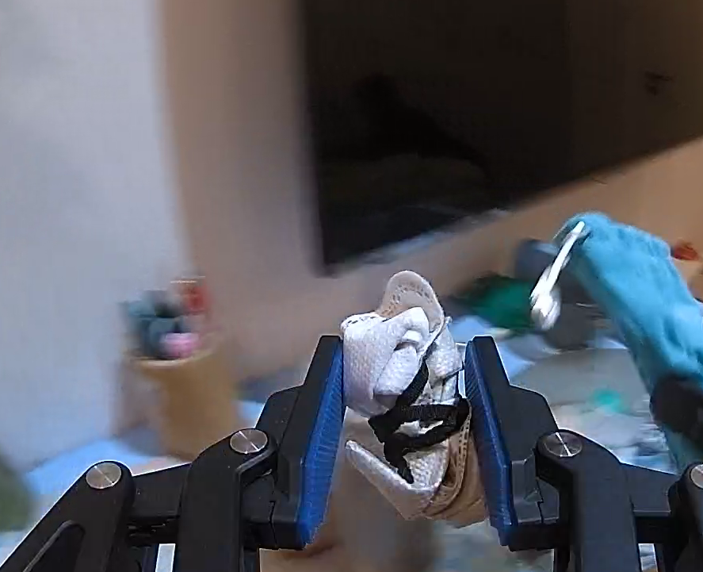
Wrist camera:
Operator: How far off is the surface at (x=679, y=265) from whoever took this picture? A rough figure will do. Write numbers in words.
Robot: One hundred three centimetres
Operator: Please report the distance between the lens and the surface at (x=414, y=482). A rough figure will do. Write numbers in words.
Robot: Eleven centimetres
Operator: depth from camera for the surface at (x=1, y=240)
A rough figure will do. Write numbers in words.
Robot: Thirty-three centimetres
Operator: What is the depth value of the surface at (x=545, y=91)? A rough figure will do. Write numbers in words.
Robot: Forty-seven centimetres
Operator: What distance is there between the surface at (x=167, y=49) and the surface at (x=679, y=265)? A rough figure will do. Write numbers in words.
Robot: One hundred twenty-one centimetres
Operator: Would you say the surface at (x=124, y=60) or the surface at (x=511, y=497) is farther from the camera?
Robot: The surface at (x=124, y=60)
